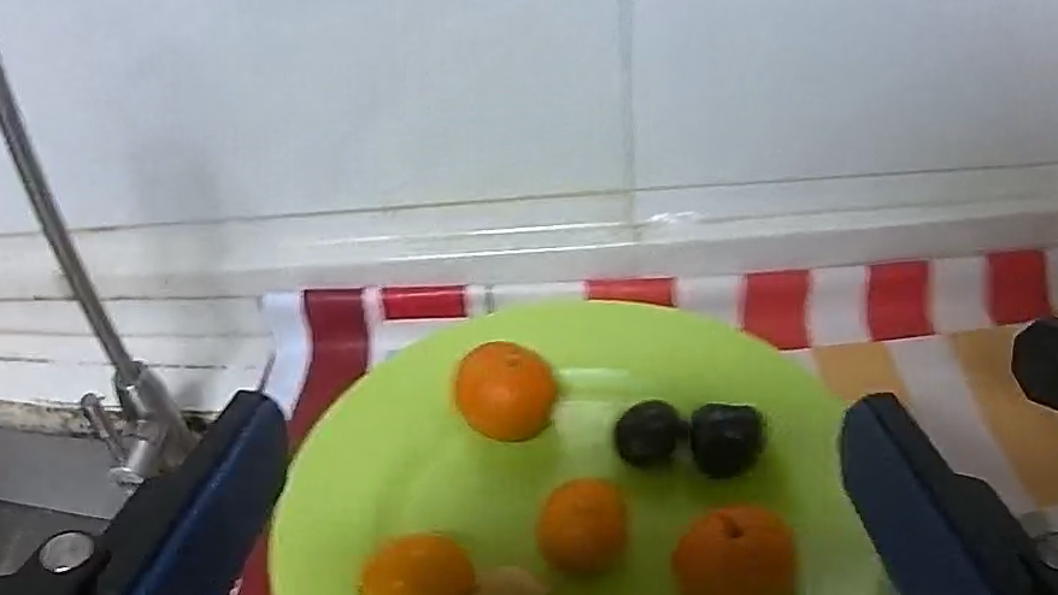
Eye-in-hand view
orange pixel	(504,388)
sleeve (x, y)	no sleeve in this image
